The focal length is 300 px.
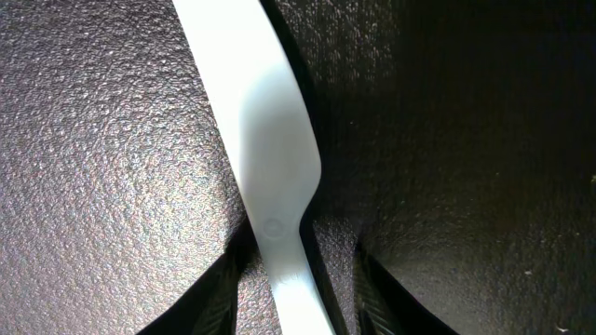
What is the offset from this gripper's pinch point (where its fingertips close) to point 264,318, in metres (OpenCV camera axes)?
(-0.010, 0.016, 0.006)

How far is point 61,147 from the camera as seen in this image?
8.4 cm

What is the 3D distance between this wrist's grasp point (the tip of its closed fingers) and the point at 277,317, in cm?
1.7

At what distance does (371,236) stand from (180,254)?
0.199 ft

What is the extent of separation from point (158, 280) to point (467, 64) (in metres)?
0.112

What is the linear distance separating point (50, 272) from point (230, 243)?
64mm

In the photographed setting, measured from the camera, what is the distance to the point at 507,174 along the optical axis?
0.280 ft

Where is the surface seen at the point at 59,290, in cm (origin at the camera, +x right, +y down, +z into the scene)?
(-8.1, 4.3, 10.2)

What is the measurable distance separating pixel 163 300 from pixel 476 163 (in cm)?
10.9

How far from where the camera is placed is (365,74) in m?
0.076

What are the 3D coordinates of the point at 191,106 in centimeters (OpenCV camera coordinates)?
(-2.6, -1.5, 7.7)

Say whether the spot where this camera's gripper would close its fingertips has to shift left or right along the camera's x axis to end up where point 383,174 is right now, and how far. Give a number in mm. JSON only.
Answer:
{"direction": "right", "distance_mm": 25}

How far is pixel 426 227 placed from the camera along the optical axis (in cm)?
9.2

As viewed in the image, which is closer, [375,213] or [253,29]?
[253,29]

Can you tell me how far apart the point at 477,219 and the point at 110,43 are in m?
0.112

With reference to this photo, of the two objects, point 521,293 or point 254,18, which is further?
point 521,293

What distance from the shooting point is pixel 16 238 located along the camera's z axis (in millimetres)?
95

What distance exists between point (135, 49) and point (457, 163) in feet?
0.297

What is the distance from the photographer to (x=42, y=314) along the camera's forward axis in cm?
10.6

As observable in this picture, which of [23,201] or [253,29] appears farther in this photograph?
[23,201]

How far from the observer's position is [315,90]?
0.075 meters

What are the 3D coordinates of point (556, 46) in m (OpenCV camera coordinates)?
(0.064, -0.029, 0.073)

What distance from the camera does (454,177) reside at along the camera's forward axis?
8.6cm

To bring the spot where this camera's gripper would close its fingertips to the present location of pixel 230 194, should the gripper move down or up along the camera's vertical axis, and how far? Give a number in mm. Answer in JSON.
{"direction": "up", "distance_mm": 27}

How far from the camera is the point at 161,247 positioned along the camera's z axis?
96mm
